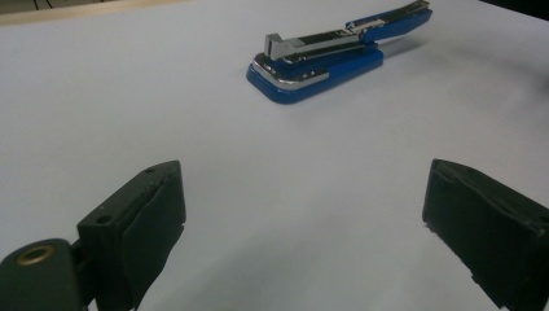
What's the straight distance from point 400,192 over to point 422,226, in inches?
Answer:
roughly 0.9 in
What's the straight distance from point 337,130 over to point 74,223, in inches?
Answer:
roughly 6.5 in
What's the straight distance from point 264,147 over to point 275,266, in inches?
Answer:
roughly 3.1 in
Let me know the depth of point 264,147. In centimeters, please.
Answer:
roughly 18.5 cm
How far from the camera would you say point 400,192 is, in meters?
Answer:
roughly 0.168 m
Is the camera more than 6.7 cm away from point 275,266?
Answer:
yes
